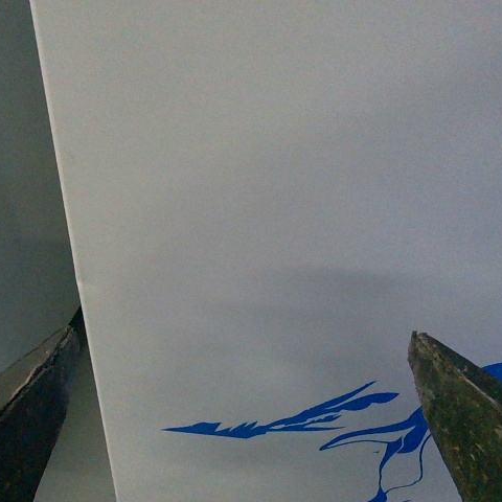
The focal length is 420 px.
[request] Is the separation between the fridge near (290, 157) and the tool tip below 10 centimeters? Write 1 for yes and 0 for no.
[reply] 1
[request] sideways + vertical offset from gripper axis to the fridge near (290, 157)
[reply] right: 2.1 centimeters, up: 2.6 centimeters
